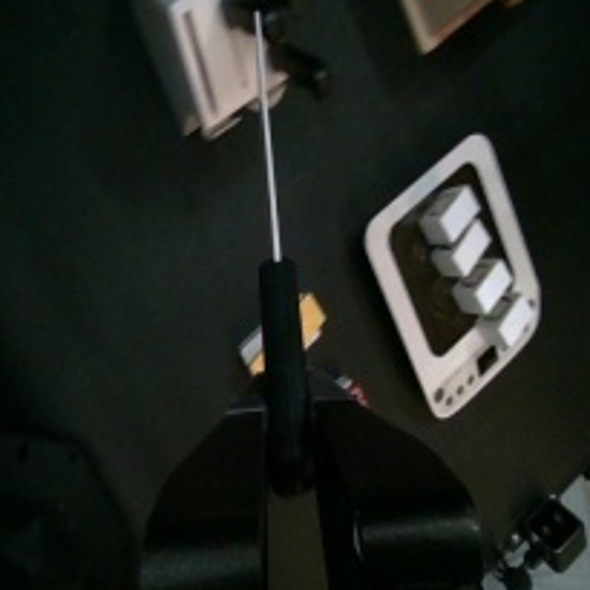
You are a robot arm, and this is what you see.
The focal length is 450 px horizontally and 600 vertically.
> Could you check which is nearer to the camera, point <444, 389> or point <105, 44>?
Should be point <105, 44>.
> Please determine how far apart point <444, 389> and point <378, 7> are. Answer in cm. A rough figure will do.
Around 29 cm, point to point.
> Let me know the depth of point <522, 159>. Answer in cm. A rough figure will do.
Estimated at 49 cm.
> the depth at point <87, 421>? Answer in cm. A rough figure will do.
39 cm from the camera.
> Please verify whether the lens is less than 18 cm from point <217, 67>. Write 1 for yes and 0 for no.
0
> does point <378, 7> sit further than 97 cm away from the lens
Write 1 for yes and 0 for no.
0
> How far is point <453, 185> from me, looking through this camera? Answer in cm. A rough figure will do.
Looks like 44 cm.
